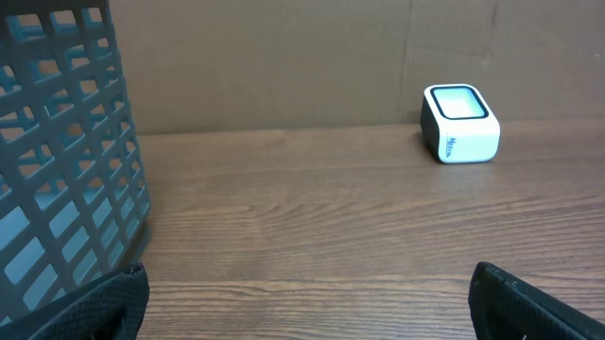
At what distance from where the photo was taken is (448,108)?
475 millimetres

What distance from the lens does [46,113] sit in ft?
0.63

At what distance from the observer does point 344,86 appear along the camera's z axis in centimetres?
58.8

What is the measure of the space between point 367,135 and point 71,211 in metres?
0.47

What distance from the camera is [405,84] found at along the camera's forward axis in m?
0.58

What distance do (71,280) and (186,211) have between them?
0.19 metres

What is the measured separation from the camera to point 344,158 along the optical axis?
1.657ft

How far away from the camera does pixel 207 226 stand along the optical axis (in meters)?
0.38

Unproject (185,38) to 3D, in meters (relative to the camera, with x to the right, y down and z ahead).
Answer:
(-0.217, -0.243, 0.558)

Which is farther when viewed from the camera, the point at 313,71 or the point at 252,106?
the point at 252,106

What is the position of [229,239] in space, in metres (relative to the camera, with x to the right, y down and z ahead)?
(-0.087, 0.079, 0.354)

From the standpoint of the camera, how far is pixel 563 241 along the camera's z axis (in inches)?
12.77

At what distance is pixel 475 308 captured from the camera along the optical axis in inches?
3.28

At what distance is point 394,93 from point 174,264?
479 millimetres

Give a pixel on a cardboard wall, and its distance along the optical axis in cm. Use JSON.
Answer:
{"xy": [283, 57], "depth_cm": 56.7}

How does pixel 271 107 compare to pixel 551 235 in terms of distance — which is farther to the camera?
pixel 271 107

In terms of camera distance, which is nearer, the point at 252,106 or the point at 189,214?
the point at 189,214

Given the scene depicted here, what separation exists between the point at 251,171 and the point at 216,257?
7.08 inches
